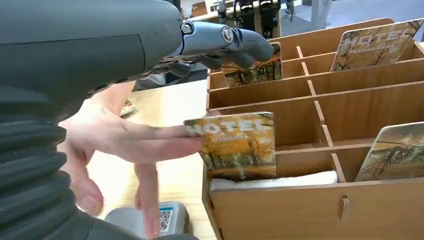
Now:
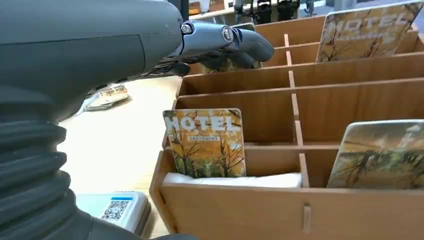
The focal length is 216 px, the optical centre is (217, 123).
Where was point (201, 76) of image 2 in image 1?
[226, 90]
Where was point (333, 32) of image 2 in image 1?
[348, 46]
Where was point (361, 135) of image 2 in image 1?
[392, 135]
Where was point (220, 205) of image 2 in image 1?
[266, 205]
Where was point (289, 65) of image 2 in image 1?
[307, 75]
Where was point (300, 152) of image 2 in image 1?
[331, 152]
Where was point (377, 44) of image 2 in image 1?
[384, 54]
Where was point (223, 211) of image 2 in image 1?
[268, 210]
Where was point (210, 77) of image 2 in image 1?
[235, 90]
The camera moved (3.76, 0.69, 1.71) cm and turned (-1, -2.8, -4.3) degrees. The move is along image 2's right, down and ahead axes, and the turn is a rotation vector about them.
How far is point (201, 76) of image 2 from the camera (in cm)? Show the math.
Match in image 1: (226, 90)
Lens distortion: small
Without the rotation = (226, 90) rotated by (1, 2.8, 4.3) degrees = (239, 87)
Parallax in x = 239 - 201 = 38 px
Pixels from centre = 239 - 217 = 22 px
Depth = (focal length × move right - pixels from centre × move ahead) / parallax = (216 × 3.76 - 22 × 1.71) / 38 = (812.16 - 37.62) / 38 = 774.54 / 38 = 20.4 cm
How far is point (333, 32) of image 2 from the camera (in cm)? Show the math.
Match in image 1: (348, 46)
Lens distortion: small
Without the rotation = (348, 46) rotated by (1, 2.8, 4.3) degrees = (370, 50)
Parallax in x = 370 - 333 = 37 px
Pixels from centre = 370 - 217 = 153 px
Depth = (focal length × move right - pixels from centre × move ahead) / parallax = (216 × 3.76 - 153 × 1.71) / 37 = (812.16 - 261.63) / 37 = 550.53 / 37 = 14.9 cm
